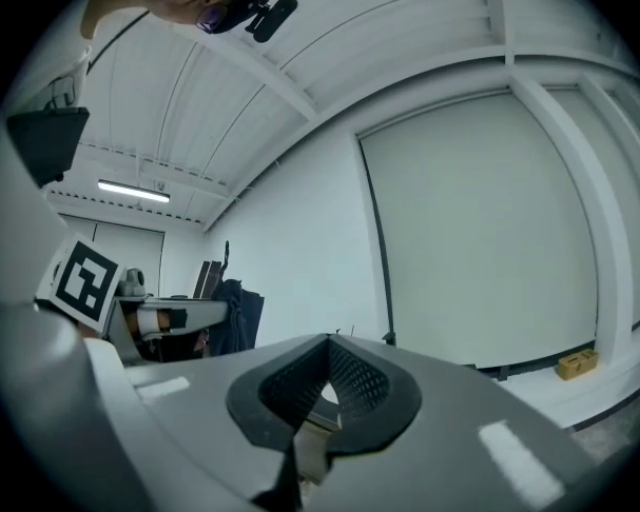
**what depth is point <329, 144> at
Answer in a sentence.**
The distance from the camera to point <329, 144> is 4.1 ft.

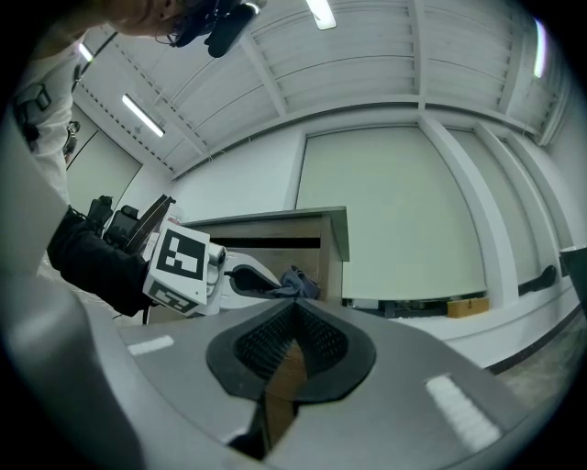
**what depth is point <320, 165> at
Answer in a sentence.**
The distance from the camera to point <320, 165> is 4.6 ft.

